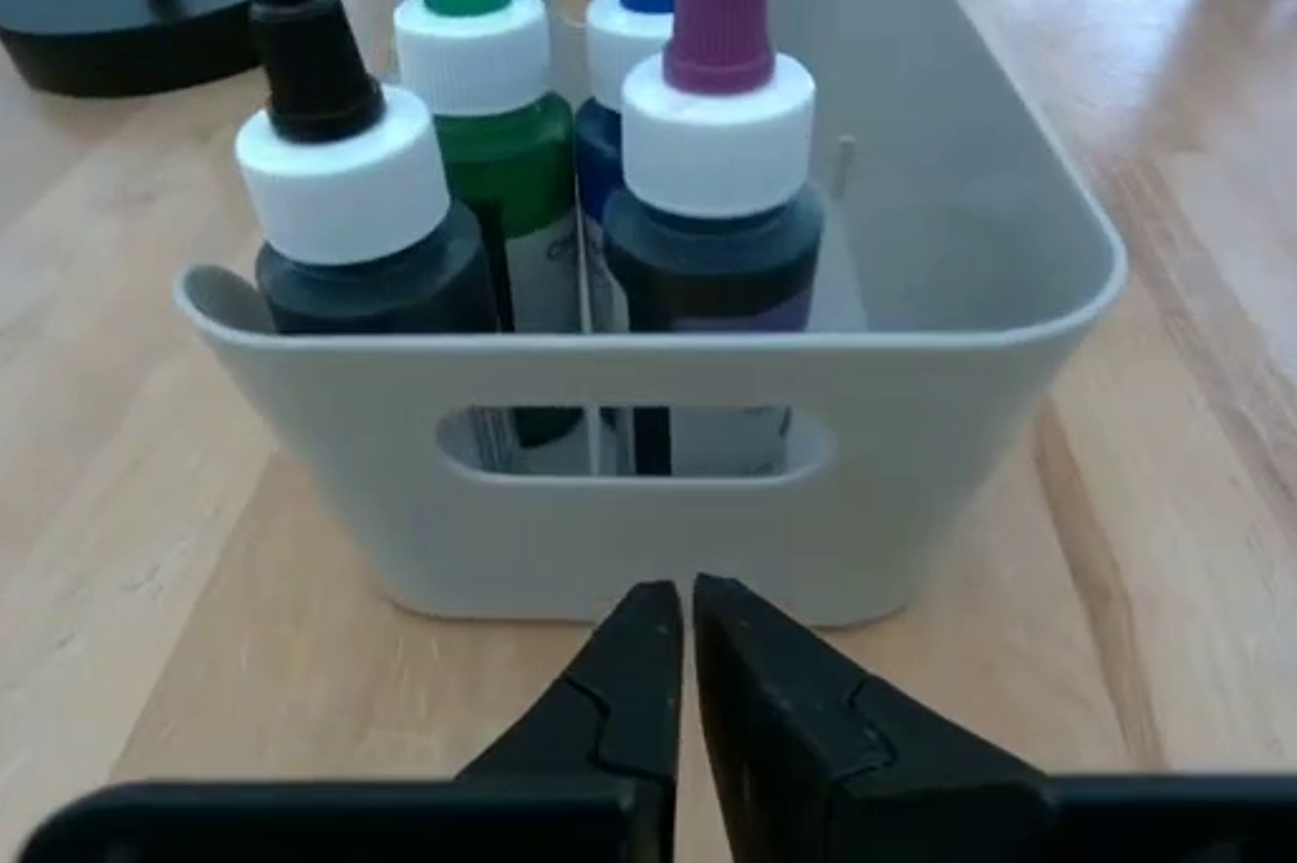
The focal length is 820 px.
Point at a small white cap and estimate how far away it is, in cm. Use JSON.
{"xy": [352, 195], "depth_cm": 12.0}
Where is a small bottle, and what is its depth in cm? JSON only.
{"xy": [715, 220], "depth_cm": 13.1}
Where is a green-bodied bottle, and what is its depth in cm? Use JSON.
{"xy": [470, 34], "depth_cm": 13.9}
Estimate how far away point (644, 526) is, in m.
0.15
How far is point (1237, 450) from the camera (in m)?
0.20
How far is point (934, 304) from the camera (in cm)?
18.9
